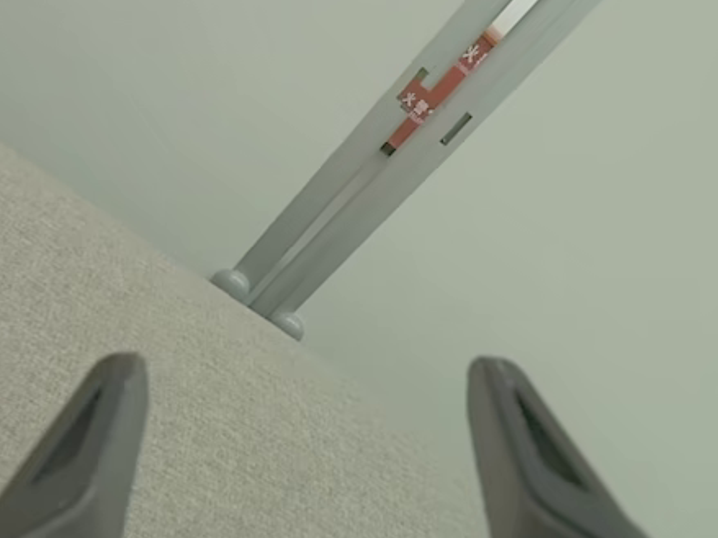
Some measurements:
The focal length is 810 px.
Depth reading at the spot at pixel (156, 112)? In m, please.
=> 0.720 meters
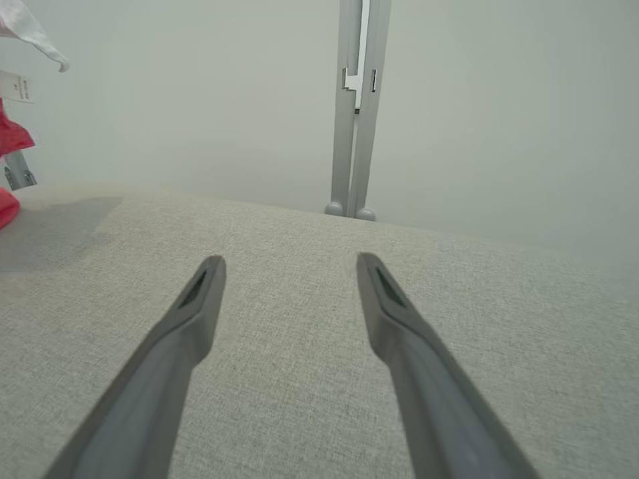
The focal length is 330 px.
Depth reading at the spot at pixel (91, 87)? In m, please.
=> 0.741 meters
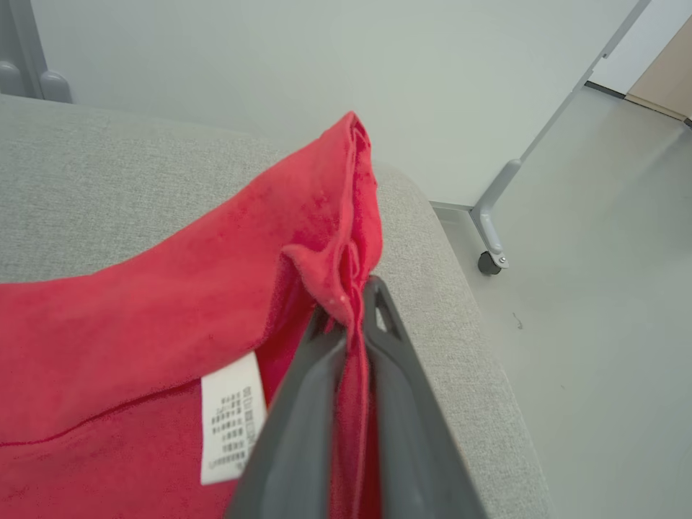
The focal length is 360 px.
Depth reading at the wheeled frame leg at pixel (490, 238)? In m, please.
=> 0.968 meters
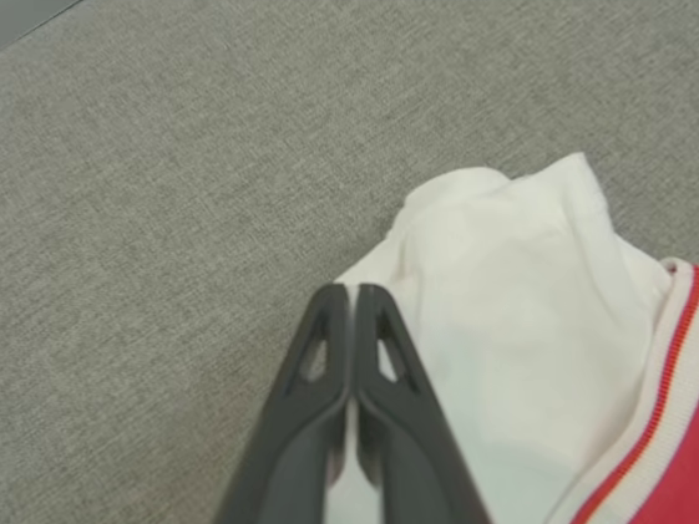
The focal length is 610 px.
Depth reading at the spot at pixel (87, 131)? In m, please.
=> 0.198 meters
